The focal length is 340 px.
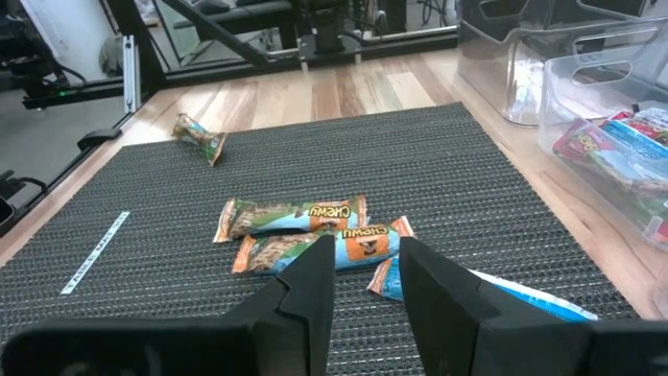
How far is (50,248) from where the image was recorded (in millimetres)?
323

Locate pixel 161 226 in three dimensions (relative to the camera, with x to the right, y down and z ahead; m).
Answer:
(-0.172, 0.035, 0.330)

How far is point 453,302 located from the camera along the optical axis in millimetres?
67

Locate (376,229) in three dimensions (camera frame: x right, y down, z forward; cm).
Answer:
(2.9, 2.9, 25.4)

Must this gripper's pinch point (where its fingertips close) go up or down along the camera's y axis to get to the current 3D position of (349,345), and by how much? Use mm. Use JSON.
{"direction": "down", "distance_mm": 77}

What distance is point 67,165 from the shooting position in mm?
470

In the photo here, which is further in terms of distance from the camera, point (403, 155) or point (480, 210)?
point (403, 155)

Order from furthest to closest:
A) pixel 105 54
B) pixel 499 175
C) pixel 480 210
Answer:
pixel 105 54 > pixel 499 175 > pixel 480 210

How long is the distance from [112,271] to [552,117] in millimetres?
430

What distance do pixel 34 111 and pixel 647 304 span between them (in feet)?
3.248

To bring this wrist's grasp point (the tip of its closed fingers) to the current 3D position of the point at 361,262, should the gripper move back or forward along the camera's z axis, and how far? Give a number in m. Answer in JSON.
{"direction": "forward", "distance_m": 0.137}

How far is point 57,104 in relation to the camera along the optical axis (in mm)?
716

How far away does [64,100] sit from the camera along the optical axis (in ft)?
2.326

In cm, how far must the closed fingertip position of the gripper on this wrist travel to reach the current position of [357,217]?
17.1

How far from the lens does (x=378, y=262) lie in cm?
25.3

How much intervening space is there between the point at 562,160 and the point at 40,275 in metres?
0.491

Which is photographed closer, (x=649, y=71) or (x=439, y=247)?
(x=439, y=247)

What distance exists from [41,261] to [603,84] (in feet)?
1.874

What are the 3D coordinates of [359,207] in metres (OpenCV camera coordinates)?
(0.018, 0.014, 0.286)

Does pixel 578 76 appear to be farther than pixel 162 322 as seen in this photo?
Yes

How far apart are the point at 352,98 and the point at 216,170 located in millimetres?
244

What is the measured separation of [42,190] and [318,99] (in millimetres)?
390

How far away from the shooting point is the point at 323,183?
0.353 m

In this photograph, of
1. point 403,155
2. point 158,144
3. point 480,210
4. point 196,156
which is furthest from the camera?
point 158,144

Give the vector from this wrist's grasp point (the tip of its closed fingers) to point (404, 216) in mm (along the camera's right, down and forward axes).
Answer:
(42, 2, 158)

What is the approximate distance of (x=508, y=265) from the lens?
0.241 metres

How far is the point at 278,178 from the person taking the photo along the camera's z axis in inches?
14.64
